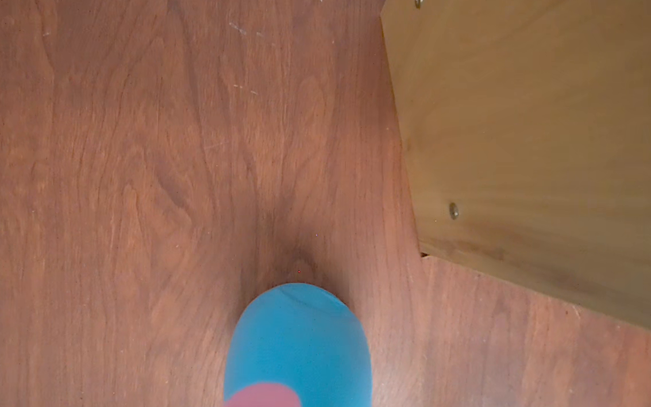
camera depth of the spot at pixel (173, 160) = 26 cm
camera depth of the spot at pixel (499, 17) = 13 cm
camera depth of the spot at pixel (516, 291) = 27 cm
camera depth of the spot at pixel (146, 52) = 25 cm
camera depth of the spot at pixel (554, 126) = 11 cm
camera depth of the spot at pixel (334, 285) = 26 cm
